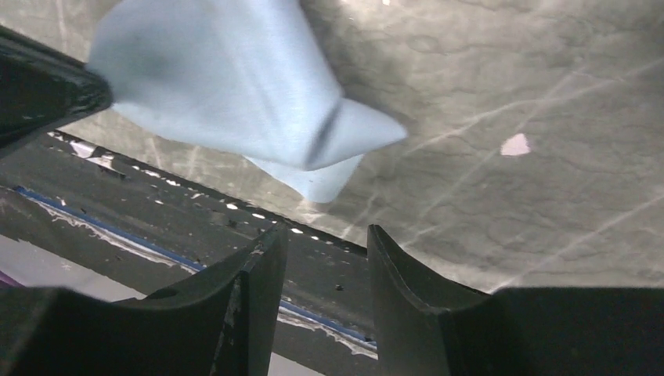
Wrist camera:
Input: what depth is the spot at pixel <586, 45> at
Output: 10.3 centimetres
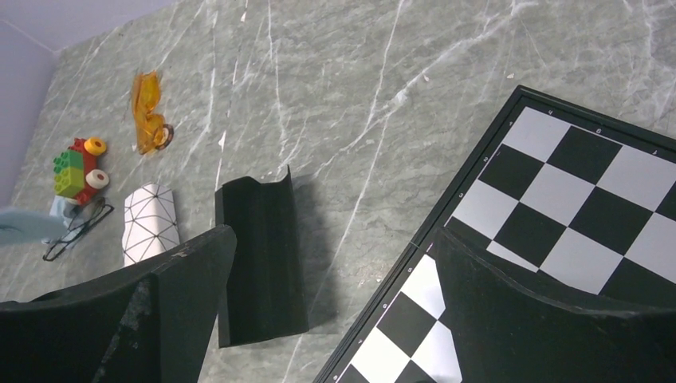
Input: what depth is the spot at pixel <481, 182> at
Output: 27.5 centimetres
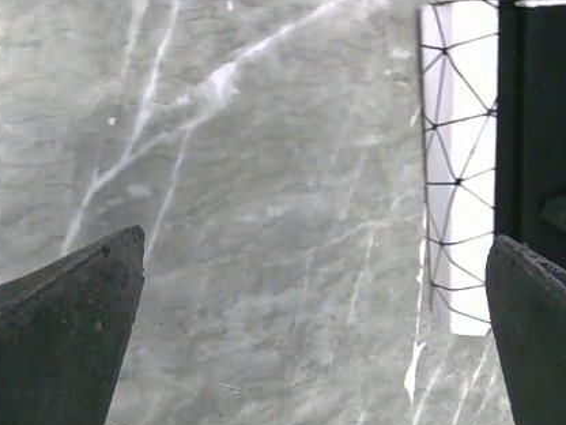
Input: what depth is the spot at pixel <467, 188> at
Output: 27.1 centimetres
